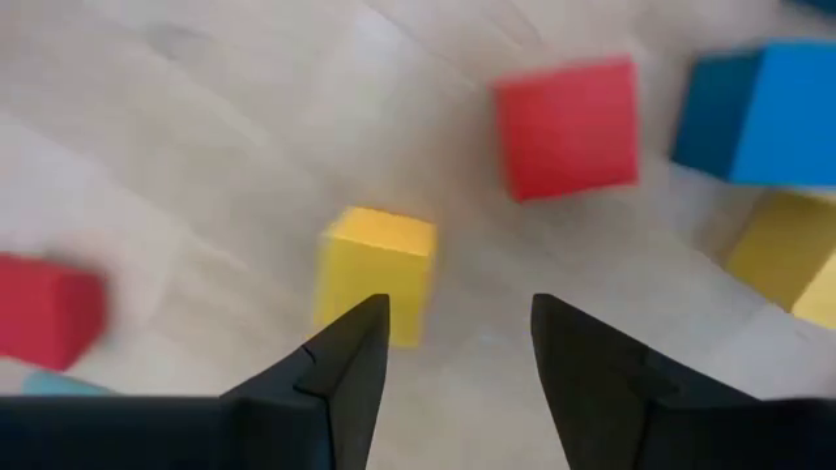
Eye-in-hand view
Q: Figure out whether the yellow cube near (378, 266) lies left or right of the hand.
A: left
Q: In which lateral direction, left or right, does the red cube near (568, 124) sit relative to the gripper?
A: right
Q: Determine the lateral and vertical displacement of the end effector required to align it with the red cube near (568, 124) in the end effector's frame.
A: 25 millimetres right, 46 millimetres up
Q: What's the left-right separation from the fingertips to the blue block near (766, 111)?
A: 67 millimetres right
